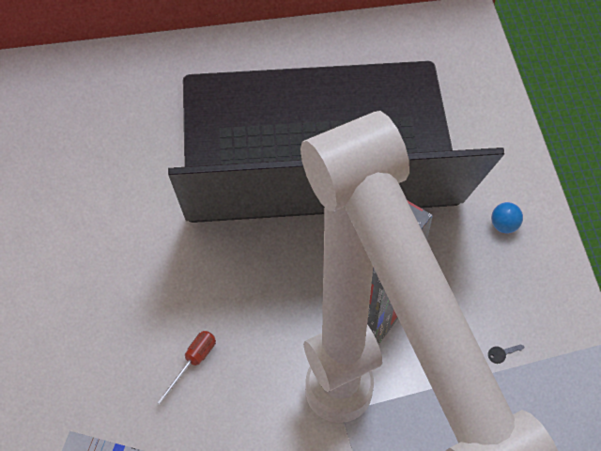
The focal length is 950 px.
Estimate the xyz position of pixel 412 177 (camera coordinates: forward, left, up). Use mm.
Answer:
(1089, -128, 55)

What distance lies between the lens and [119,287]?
1.179m

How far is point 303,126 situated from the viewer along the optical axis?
51.11 inches

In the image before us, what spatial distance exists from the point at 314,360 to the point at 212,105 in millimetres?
459

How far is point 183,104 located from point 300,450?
0.515 m

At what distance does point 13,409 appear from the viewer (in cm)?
109.3

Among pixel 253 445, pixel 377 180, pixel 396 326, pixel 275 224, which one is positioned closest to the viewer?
pixel 377 180

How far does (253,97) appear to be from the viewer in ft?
4.351

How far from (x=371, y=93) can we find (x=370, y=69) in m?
0.045

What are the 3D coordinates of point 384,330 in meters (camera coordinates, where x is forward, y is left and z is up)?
(1.122, -0.099, -0.123)

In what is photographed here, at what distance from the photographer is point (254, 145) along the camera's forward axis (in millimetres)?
1281

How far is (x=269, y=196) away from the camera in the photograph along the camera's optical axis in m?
1.129

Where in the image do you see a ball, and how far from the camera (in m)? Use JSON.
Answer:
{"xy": [507, 217], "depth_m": 1.194}

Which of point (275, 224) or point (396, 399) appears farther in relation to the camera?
point (275, 224)

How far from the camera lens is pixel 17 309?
1.161 meters

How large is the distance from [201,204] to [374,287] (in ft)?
0.833

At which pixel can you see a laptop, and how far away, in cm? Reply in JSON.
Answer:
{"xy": [300, 113], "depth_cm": 131.2}

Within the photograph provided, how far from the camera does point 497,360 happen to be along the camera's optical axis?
1126mm

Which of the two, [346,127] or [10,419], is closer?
[346,127]
